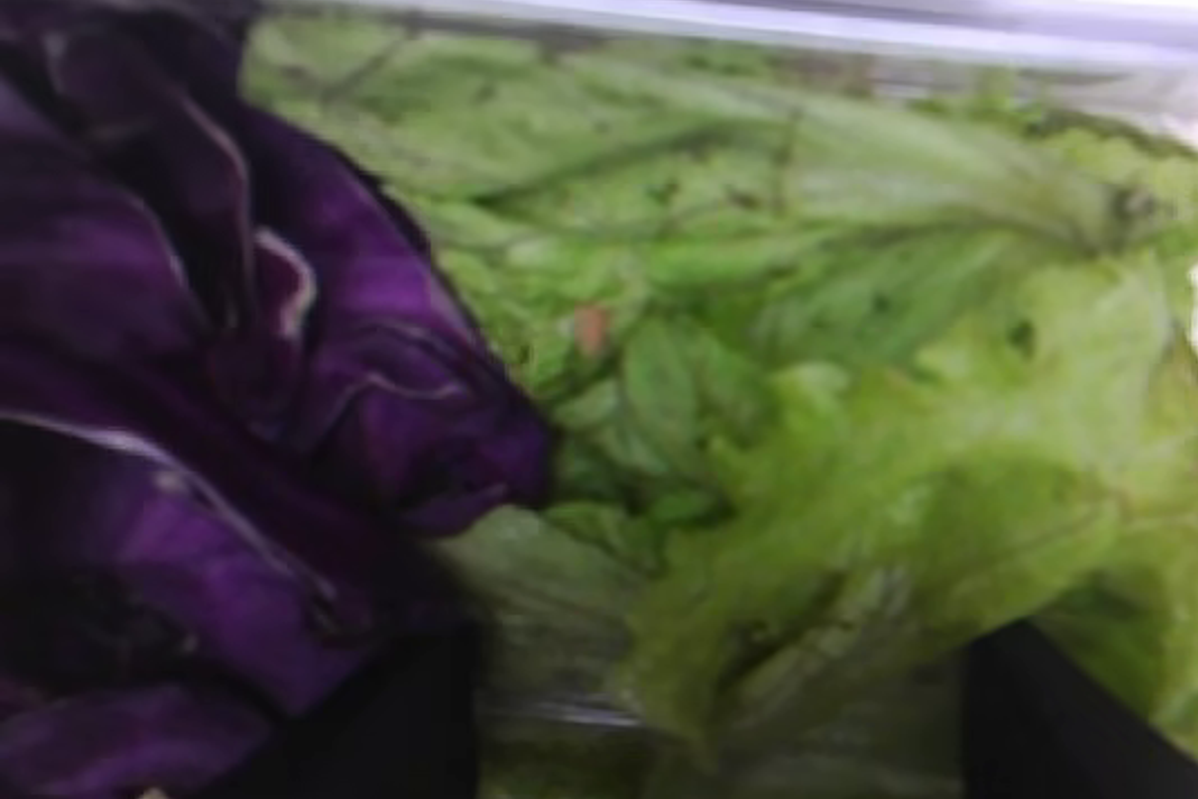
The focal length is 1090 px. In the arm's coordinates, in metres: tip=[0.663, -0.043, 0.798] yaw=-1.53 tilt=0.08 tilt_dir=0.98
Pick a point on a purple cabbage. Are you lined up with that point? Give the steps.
Purple cabbage: at (205, 458)
Spot straight below the gripper: (722, 704)
Gap right in the image: about -0.046 m
Gap up in the image: about 0.033 m
Image right, in the arm's axes = (cos(yaw), sin(yaw)) = (cos(-1.53), sin(-1.53)) = (0.041, -0.999)
Image up, in the arm's axes = (-sin(yaw), cos(yaw)) = (0.999, 0.041)
Move = gap right * image right + gap up * image up = -0.046 * (0.041, -0.999) + 0.033 * (0.999, 0.041) = (0.031, 0.047) m
New position = tip + move = (0.663, -0.043) + (0.031, 0.047) = (0.694, 0.004) m
Length of the move = sqrt(0.031^2 + 0.047^2) = 0.056 m
Lined up (within 0.02 m)? 0.056 >= 0.02, so no
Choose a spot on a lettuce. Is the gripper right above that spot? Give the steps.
Lettuce: at (898, 458)
Spot straight below the gripper: (722, 704)
Gap right in the image: about 0.016 m
Gap up in the image: about 0.037 m
Image right, in the arm's axes = (cos(yaw), sin(yaw)) = (cos(-1.53), sin(-1.53)) = (0.041, -0.999)
Image up, in the arm's axes = (-sin(yaw), cos(yaw)) = (0.999, 0.041)
Move = gap right * image right + gap up * image up = 0.016 * (0.041, -0.999) + 0.037 * (0.999, 0.041) = (0.038, -0.014) m
New position = tip + move = (0.663, -0.043) + (0.038, -0.014) = (0.701, -0.057) m
Length of the move = sqrt(0.038^2 + (-0.014)^2) = 0.040 m
Lined up (within 0.02 m)? 0.040 >= 0.02, so no
